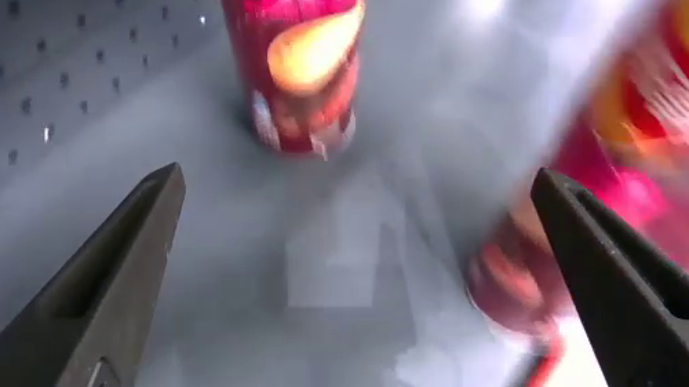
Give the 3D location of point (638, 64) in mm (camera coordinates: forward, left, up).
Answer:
(120, -78, 34)

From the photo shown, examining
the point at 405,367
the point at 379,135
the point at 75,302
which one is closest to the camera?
the point at 75,302

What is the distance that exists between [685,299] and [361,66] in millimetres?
258

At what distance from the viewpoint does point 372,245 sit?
0.24 m

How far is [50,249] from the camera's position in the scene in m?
0.24

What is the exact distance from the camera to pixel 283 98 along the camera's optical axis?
232 millimetres

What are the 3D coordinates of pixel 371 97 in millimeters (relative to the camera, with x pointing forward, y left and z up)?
(298, -18, 63)

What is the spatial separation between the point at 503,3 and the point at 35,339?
1.203 feet

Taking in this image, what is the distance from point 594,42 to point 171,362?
0.34 meters

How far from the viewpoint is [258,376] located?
209mm

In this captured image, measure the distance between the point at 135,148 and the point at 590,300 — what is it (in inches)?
10.29

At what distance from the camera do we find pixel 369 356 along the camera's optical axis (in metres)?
0.21

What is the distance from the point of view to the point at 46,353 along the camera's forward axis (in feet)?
0.22

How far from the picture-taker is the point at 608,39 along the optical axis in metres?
0.33

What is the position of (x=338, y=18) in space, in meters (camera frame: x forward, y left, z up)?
(0.194, 0.002, 0.075)

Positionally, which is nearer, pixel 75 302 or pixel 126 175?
pixel 75 302

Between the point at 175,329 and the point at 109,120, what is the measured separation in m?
0.15

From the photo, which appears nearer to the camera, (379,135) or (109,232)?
(109,232)

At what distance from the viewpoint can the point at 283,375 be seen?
0.688ft

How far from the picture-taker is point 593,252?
0.10 meters

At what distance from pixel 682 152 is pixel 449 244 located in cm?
13.7

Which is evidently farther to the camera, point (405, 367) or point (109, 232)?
point (405, 367)

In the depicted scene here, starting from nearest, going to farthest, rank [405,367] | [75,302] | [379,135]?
[75,302]
[405,367]
[379,135]
